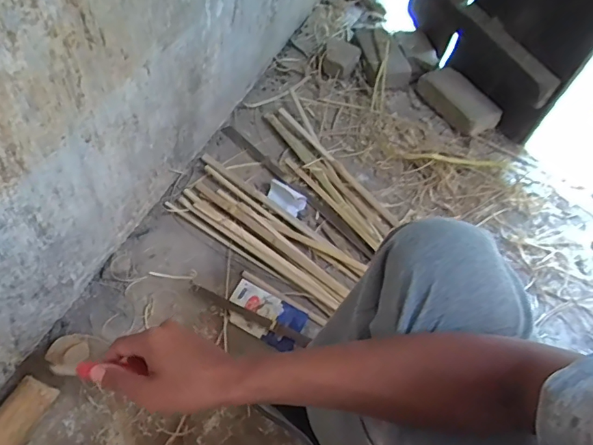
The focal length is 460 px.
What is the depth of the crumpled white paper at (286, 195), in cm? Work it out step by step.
Endpoints: (269, 188), (304, 209)
Real size ≈ 8.9 cm
Size in pixels = √((304 - 269)² + (209 - 188)²) = 41 px
Distance from the camera = focal length · real size / size in pixels = 460 · 8.9 / 41 = 99.9 cm
